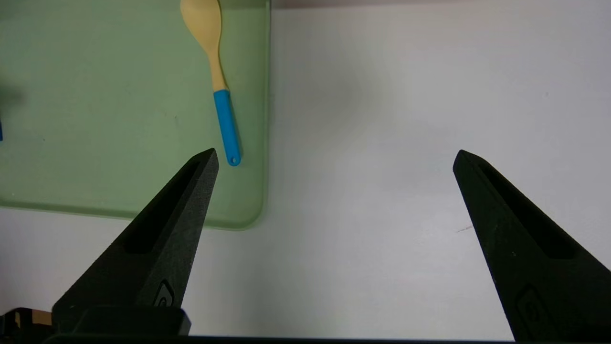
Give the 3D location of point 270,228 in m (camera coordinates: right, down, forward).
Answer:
(-0.040, 0.058, 0.330)

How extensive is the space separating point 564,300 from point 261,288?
12.28 inches

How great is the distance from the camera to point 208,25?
312 mm

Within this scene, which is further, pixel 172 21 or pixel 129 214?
pixel 129 214

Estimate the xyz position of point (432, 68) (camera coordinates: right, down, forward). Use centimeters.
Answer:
(11.5, -9.7, 28.4)

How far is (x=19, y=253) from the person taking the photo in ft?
1.321

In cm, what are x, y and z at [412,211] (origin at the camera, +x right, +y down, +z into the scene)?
(10.1, 3.7, 29.9)

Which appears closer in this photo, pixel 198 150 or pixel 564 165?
pixel 564 165

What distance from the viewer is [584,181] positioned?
269mm

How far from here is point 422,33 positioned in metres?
0.283

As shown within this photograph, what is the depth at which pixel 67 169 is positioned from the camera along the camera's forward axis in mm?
372

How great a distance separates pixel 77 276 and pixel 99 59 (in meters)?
0.268

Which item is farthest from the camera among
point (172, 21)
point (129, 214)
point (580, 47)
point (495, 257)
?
point (129, 214)

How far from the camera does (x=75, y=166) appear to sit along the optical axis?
37.0 cm

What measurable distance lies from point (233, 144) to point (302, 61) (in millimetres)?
106

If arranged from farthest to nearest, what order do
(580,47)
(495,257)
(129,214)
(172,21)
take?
(129,214) > (172,21) > (580,47) > (495,257)

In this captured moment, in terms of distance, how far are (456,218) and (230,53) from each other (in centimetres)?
27.7

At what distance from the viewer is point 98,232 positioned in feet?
1.228

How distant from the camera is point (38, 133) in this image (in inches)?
14.75

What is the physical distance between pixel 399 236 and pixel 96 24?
401mm

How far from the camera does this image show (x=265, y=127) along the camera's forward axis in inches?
12.47

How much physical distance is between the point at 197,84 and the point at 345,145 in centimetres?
16.9

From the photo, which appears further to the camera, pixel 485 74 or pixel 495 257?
pixel 485 74
